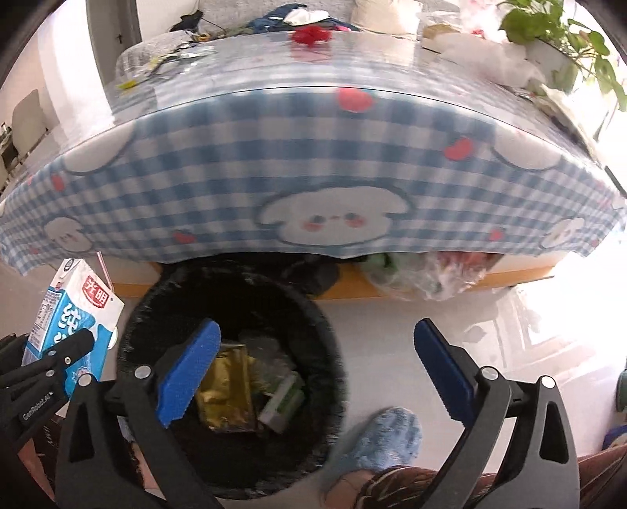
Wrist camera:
**Question:** Camera-to-point [350, 185] range, in inches? A rough figure will do. Digits only.
**Answer:** 6

**Question:** Does point [185, 187] or point [284, 301] sit farther from the camera?
**Answer:** point [284, 301]

**Question:** What's the distance from my viewpoint to point [376, 193], in inches? A rough figure will do. Digits only.
**Answer:** 7

**Question:** Compute the depth of point [212, 306] in camera coordinates. (in inches) A rough figure will do. Digits only.
**Answer:** 12

**Question:** What distance is point [493, 279] from the camera at, in inches? A rough figure will do. Digits only.
**Answer:** 15

**Question:** Report the depth value at point [450, 363]. (in inches) A rough figure will do. Digits only.
**Answer:** 3

